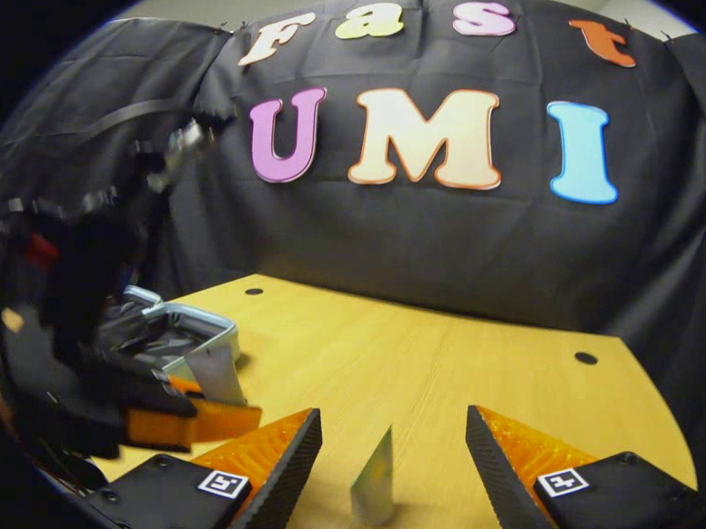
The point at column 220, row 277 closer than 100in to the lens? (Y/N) Y
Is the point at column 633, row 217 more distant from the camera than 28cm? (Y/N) Y
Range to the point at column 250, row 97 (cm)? 82cm
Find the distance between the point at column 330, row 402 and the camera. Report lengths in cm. 39cm
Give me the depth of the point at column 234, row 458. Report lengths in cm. 9cm
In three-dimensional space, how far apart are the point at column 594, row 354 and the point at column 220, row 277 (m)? 1.21m
